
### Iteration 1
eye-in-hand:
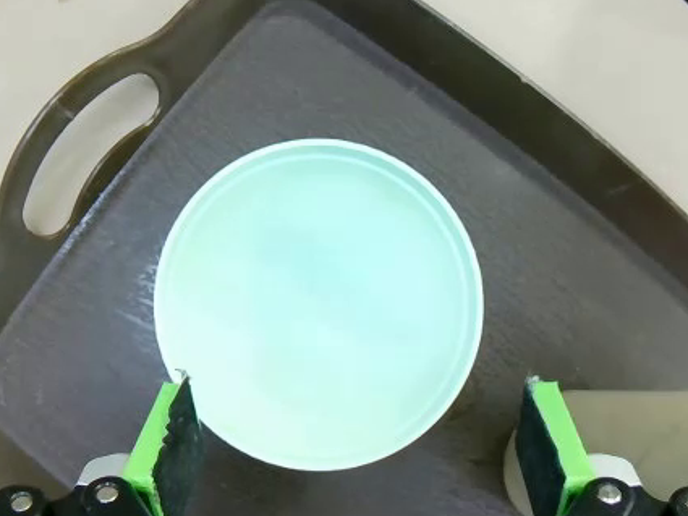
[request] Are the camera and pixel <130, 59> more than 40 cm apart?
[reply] no

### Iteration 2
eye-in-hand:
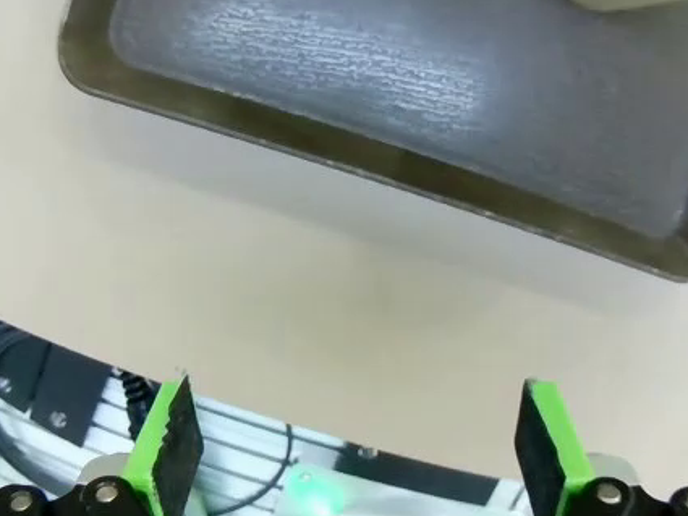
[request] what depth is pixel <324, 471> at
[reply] 51.3 cm
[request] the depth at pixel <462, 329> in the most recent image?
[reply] 33.4 cm
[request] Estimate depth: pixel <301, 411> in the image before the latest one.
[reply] 19.3 cm
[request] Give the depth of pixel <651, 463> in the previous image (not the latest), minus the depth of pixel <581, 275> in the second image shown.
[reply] -18.1 cm
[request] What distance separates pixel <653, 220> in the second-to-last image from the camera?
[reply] 26.0 cm
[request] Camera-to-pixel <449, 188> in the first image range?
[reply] 26.1 cm
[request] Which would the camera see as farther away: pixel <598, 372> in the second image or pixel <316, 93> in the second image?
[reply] pixel <598, 372> in the second image
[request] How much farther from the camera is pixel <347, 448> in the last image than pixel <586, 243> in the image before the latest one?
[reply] 23.8 cm
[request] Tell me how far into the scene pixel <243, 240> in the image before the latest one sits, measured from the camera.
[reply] 20.2 cm
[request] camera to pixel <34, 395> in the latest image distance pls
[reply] 49.1 cm
